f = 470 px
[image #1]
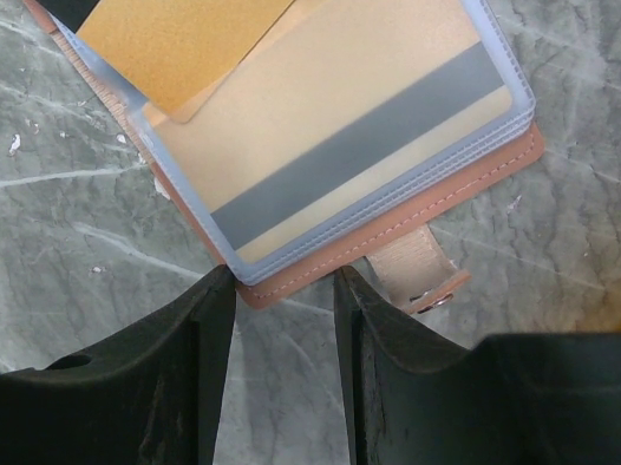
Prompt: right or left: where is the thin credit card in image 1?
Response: Left

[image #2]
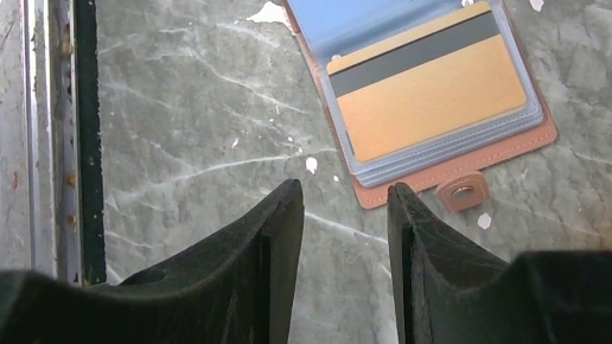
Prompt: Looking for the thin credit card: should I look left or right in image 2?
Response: Right

